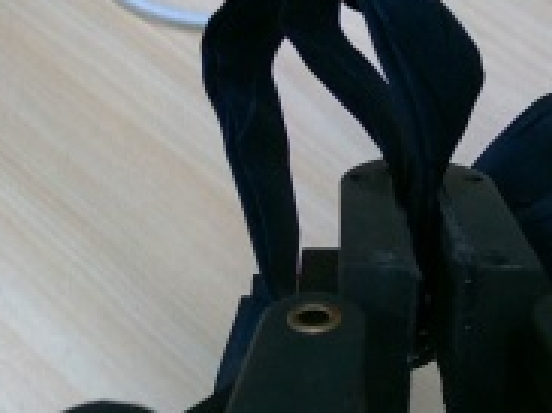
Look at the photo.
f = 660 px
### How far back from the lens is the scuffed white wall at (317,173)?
No scuffed white wall in this image

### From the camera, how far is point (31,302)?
Roughly 23.4 centimeters

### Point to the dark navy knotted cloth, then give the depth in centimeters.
(378,10), 8.6 centimeters

